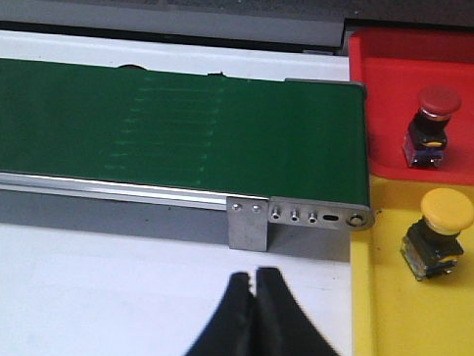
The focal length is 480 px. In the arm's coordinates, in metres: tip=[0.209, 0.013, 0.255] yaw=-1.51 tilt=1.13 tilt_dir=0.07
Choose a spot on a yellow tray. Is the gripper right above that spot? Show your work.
Yellow tray: pixel (465, 344)
Going straight down, the gripper lands: below the picture
Offset right in the picture ≈ 0.146 m
Offset up in the picture ≈ 0.103 m
Picture right, in the arm's axes = (cos(yaw), sin(yaw)) = (cos(-1.51), sin(-1.51)) = (0.061, -0.998)
Picture up, in the arm's axes = (-sin(yaw), cos(yaw)) = (0.998, 0.061)
Move = offset right * picture right + offset up * picture up = 0.146 * (0.061, -0.998) + 0.103 * (0.998, 0.061) = (0.112, -0.139) m
New position = tip + move = (0.209, 0.013) + (0.112, -0.139) = (0.321, -0.126) m
Distance to move = sqrt(0.112^2 + (-0.139)^2) = 0.179 m
Lined up (within 0.02 m)? 0.179 >= 0.02, so no
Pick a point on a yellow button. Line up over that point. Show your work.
Yellow button: pixel (448, 211)
Going straight down, the gripper lands: below the picture
Offset right in the picture ≈ 0.132 m
Offset up in the picture ≈ 0.166 m
Picture right, in the arm's axes = (cos(yaw), sin(yaw)) = (cos(-1.51), sin(-1.51)) = (0.061, -0.998)
Picture up, in the arm's axes = (-sin(yaw), cos(yaw)) = (0.998, 0.061)
Move = offset right * picture right + offset up * picture up = 0.132 * (0.061, -0.998) + 0.166 * (0.998, 0.061) = (0.174, -0.122) m
New position = tip + move = (0.209, 0.013) + (0.174, -0.122) = (0.383, -0.109) m
Distance to move = sqrt(0.174^2 + (-0.122)^2) = 0.213 m
Lined up before the move (within 0.02 m)? 0.213 >= 0.02, so no
